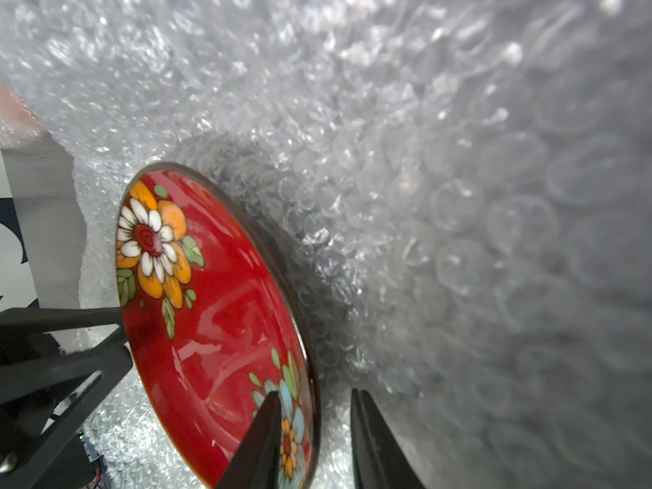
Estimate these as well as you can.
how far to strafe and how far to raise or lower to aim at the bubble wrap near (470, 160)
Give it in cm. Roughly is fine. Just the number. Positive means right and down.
(3, -8)

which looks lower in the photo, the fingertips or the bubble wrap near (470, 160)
the fingertips

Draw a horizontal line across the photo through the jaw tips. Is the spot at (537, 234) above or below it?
above

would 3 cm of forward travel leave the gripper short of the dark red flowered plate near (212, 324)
yes

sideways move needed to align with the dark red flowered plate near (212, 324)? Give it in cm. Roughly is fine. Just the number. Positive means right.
-6

